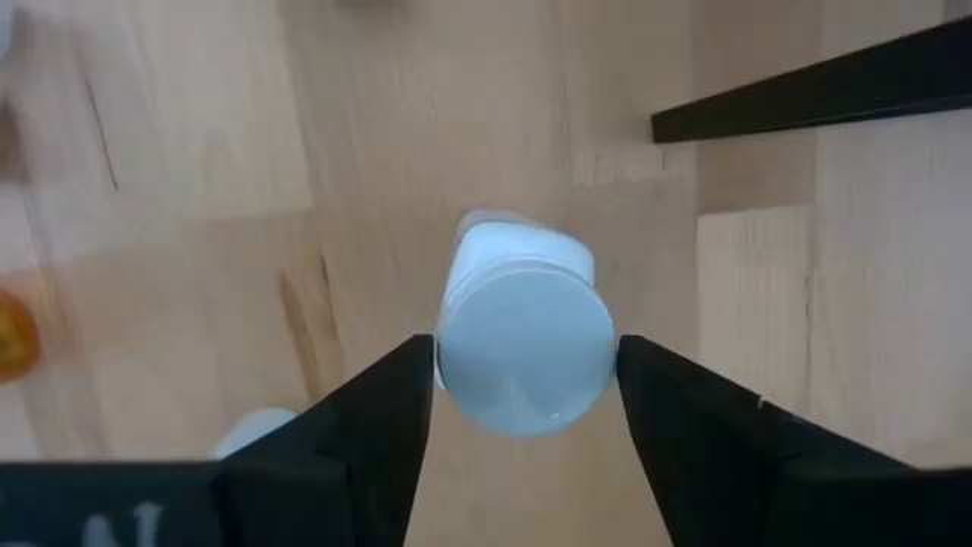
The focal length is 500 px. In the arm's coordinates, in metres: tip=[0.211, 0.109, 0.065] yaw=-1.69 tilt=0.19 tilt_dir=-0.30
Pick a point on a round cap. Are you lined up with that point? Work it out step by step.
Round cap: pixel (457, 357)
Going straight down, the gripper lands at: (533, 357)
Gap right in the image ≈ -0.017 m
Gap up in the image ≈ 0.004 m
Image right, in the arm's axes = (cos(yaw), sin(yaw)) = (cos(-1.69), sin(-1.69)) = (-0.119, -0.993)
Image up, in the arm's axes = (-sin(yaw), cos(yaw)) = (0.993, -0.119)
Move = gap right × image right + gap up × image up = -0.017 × (-0.119, -0.993) + 0.004 × (0.993, -0.119) = (0.006, 0.016) m
New position = tip + move = (0.211, 0.109) + (0.006, 0.016) = (0.217, 0.125) m
Distance to move = √(0.006² + 0.016²) = 0.017 m
Lined up (within 0.02 m)? 0.017 < 0.02, so yes
